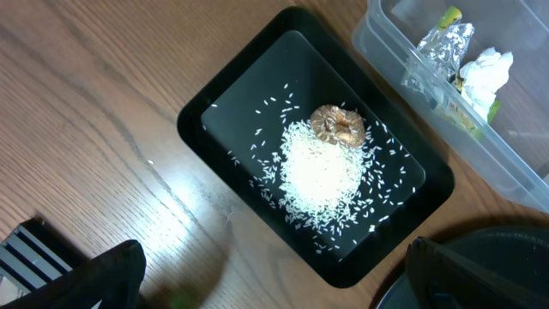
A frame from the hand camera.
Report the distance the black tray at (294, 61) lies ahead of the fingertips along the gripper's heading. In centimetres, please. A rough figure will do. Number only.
27
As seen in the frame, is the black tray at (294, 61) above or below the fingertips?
Above
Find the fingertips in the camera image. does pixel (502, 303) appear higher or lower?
Lower
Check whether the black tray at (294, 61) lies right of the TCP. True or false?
True
